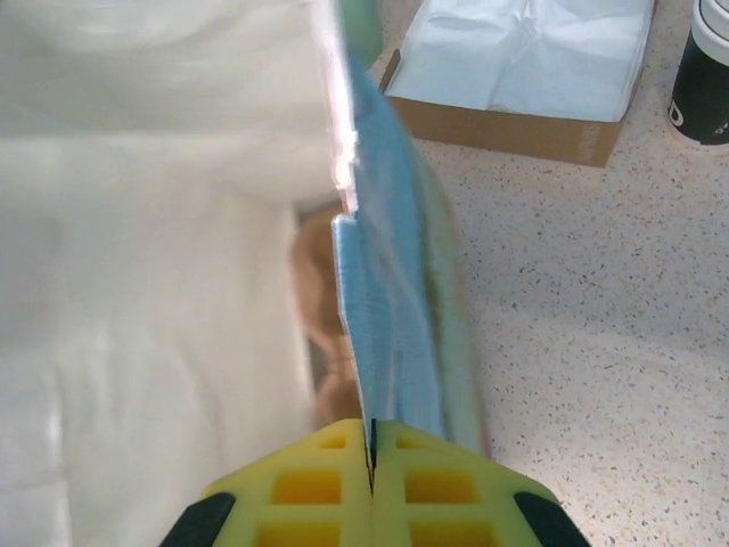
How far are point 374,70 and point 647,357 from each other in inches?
15.54

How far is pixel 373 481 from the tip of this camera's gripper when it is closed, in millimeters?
27

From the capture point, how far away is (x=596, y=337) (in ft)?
1.097

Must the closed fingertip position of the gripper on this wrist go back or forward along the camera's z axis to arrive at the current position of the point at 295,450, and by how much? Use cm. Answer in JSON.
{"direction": "back", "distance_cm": 1.7}

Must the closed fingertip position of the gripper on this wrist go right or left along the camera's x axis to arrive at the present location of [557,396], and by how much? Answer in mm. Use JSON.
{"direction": "right", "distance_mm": 140}

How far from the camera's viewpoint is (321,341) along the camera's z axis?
316 millimetres

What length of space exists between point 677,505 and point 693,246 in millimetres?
186

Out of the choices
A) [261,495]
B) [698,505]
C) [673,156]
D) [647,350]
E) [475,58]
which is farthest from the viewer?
[475,58]

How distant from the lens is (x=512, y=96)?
1.232 ft

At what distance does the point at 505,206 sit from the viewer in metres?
0.394

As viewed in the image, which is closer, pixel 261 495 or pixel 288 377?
pixel 261 495

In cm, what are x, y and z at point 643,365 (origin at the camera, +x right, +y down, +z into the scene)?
(20.0, 6.3, 31.9)

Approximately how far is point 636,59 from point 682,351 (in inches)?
9.47

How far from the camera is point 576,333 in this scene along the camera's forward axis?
340 mm

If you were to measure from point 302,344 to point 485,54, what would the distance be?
0.309 meters

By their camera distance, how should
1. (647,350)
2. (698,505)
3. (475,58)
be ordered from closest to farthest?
1. (698,505)
2. (647,350)
3. (475,58)

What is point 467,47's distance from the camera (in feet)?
1.364

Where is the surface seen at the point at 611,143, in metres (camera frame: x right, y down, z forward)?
(0.195, -0.107, 0.352)

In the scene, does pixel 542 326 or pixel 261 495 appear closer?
pixel 261 495

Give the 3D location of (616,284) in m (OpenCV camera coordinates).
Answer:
(0.195, 0.005, 0.344)

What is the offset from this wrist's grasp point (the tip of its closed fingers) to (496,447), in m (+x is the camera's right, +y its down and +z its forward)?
(0.094, 0.090, 0.234)

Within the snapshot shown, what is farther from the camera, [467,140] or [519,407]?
[467,140]

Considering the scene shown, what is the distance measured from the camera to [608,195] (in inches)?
14.61

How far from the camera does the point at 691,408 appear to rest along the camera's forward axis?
0.988ft

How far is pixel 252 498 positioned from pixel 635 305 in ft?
1.146

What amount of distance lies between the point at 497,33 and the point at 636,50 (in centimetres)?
11.8

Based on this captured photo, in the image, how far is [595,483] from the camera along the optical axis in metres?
0.301
